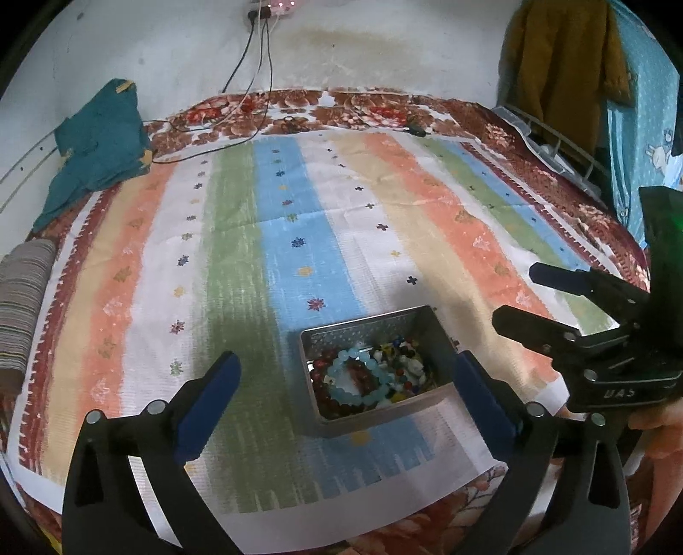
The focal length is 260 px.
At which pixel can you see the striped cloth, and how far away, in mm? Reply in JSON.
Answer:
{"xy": [298, 238], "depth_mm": 411}

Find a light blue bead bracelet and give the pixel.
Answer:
(361, 377)

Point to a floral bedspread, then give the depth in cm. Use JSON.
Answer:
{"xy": [350, 106], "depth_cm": 82.2}

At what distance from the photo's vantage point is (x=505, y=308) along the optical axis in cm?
12.7

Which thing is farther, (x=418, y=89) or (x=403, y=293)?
(x=418, y=89)

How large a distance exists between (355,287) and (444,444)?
0.758 feet

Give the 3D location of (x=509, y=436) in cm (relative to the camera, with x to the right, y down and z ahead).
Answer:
(4.8, 4.5, 5.6)

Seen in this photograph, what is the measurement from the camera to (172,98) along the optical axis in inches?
26.16

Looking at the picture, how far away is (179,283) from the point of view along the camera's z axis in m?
0.327

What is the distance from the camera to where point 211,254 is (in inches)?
14.57

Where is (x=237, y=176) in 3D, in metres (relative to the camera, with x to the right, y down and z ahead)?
(-0.243, -0.235, 0.519)

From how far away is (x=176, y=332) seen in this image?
0.280 meters

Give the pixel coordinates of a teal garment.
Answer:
(98,144)

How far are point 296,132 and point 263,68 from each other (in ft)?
1.271

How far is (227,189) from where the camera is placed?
0.486m

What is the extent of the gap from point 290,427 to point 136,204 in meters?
0.573

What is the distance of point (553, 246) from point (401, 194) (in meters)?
0.400

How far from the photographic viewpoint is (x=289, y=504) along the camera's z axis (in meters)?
0.175

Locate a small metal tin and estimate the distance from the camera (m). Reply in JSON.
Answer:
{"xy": [421, 318], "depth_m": 0.280}

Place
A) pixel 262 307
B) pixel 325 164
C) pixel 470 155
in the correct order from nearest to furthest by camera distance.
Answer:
1. pixel 262 307
2. pixel 325 164
3. pixel 470 155

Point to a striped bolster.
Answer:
(21, 299)

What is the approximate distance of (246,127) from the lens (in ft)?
2.304

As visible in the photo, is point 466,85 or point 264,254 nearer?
point 264,254
